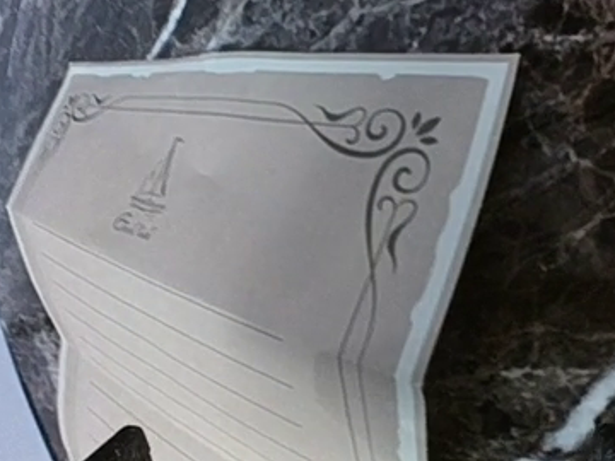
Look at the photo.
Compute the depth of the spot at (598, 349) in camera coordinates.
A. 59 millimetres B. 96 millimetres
B.
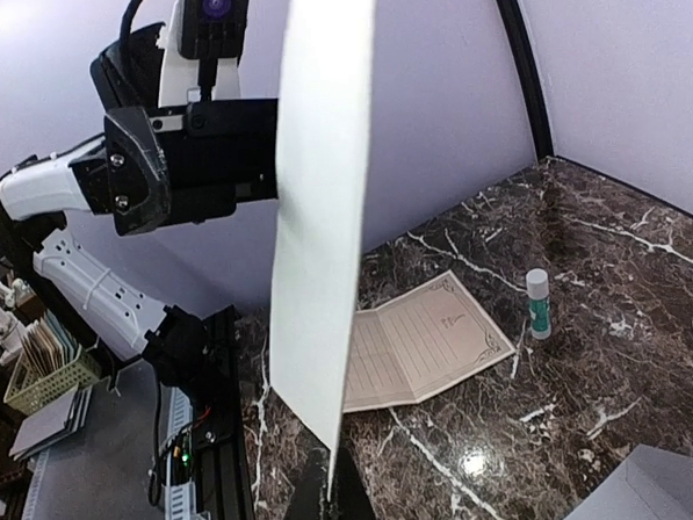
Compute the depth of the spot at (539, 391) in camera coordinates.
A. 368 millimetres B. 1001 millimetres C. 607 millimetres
A.
